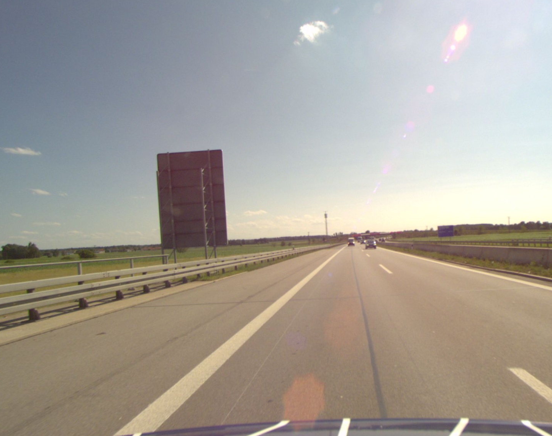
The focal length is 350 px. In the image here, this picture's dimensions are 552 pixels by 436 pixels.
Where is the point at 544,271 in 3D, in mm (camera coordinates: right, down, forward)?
(10016, 1974, 11221)

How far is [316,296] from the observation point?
10.5 m

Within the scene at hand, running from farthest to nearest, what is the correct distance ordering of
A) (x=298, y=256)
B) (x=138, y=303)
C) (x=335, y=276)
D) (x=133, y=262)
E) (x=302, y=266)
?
(x=298, y=256)
(x=302, y=266)
(x=335, y=276)
(x=133, y=262)
(x=138, y=303)

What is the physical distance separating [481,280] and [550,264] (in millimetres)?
3075

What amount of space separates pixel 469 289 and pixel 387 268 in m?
9.16

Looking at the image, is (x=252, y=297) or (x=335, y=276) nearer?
(x=252, y=297)

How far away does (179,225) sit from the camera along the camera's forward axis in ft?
72.4

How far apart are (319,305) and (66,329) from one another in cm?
530

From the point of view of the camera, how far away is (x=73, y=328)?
7934mm

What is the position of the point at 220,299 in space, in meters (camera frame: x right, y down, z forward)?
(-1.56, 2.49, 10.93)

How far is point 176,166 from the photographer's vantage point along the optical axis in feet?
73.4

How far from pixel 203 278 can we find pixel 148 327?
971 centimetres

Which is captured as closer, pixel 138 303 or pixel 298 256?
pixel 138 303

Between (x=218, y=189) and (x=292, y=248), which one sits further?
(x=292, y=248)

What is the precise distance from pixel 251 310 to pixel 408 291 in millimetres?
4834

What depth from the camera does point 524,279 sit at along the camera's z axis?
1104 centimetres

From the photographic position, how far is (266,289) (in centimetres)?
1277

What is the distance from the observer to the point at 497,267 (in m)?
14.5

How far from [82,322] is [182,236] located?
45.0ft

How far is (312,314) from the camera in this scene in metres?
7.79

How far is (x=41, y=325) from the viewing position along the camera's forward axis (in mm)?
8393

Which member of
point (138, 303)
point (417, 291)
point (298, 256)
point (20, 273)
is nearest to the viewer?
point (20, 273)

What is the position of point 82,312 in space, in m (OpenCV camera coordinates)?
(-4.52, 2.34, 9.45)
